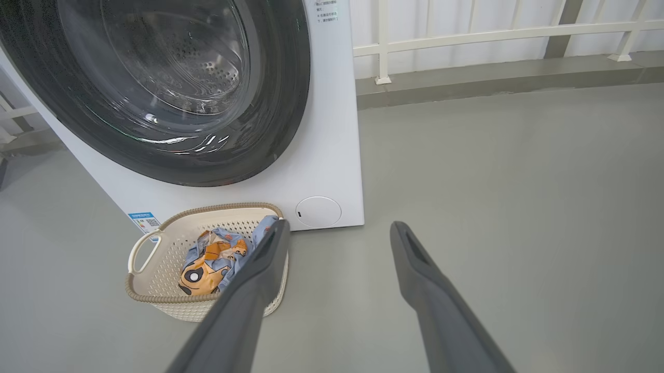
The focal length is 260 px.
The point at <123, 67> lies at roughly 16 in from the camera.
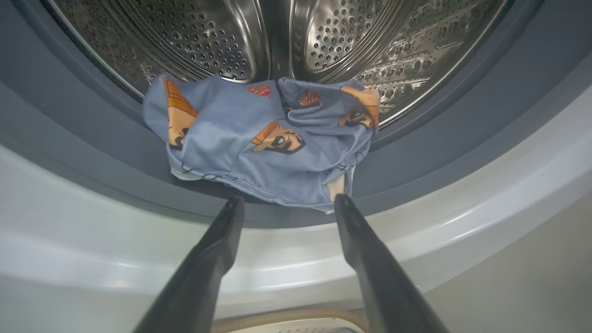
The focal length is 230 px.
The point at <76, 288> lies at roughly 5 in from the camera.
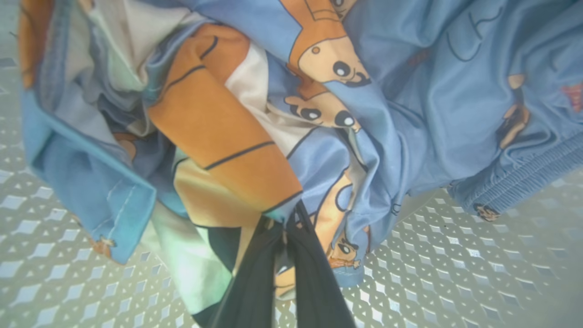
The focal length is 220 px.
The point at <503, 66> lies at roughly 4 in from the camera.
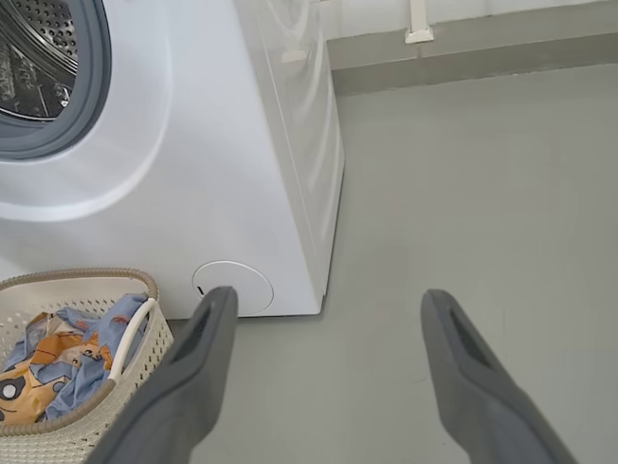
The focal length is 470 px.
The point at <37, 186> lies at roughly 22 in from the camera.
